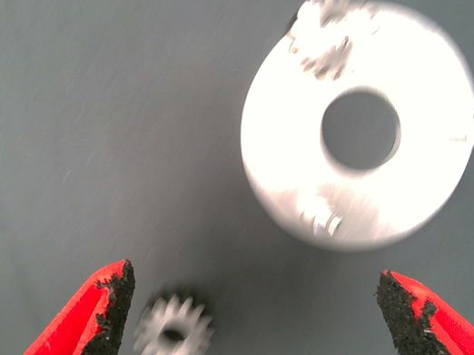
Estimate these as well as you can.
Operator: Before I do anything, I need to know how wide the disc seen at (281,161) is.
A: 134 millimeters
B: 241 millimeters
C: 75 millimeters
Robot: A: 134 millimeters
